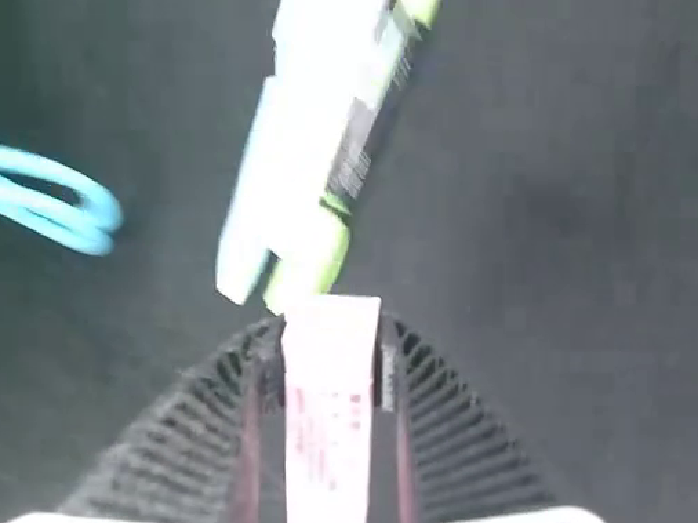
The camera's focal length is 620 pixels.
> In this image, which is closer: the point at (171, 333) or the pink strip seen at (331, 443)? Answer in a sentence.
Measured from the camera, the closer of the point at (171, 333) and the pink strip seen at (331, 443) is the pink strip seen at (331, 443).
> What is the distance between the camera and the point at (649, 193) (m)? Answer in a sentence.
The distance between the lens and the point at (649, 193) is 0.235 meters.
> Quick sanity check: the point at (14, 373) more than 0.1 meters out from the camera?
yes
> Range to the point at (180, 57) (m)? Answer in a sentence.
The distance from the camera to the point at (180, 57) is 0.216 meters.
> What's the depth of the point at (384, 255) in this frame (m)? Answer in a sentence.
From the look of it, the point at (384, 255) is 0.231 meters from the camera.
